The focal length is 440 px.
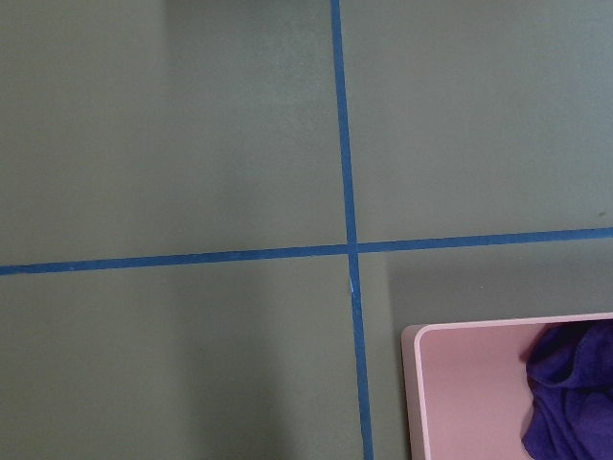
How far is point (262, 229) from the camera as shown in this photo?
18.11 inches

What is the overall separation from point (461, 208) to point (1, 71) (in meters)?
0.522

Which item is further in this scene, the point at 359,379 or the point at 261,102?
the point at 261,102

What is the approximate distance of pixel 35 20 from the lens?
49.5 cm

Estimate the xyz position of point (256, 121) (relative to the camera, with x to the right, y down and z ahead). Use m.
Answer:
(-0.055, -0.115, 0.475)

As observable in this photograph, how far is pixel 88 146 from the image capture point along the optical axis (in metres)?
0.474

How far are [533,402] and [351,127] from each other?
1.082 ft

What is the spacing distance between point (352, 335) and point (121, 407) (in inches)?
9.45

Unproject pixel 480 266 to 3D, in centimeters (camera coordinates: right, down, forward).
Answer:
(17.6, 3.9, 45.2)

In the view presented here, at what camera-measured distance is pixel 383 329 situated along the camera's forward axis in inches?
17.50

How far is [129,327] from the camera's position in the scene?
1.470ft

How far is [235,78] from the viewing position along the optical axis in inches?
18.97

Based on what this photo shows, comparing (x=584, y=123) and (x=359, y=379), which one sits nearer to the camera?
(x=359, y=379)

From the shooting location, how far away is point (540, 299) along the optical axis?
447 millimetres

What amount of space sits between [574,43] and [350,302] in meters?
0.372

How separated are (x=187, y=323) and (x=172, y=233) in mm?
94

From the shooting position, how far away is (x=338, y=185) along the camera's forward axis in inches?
18.30

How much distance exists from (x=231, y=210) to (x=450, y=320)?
9.85 inches

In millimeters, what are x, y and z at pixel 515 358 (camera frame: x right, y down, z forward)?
(206, 129, 437)

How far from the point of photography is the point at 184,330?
44.7 centimetres

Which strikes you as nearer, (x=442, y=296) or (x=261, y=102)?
(x=442, y=296)
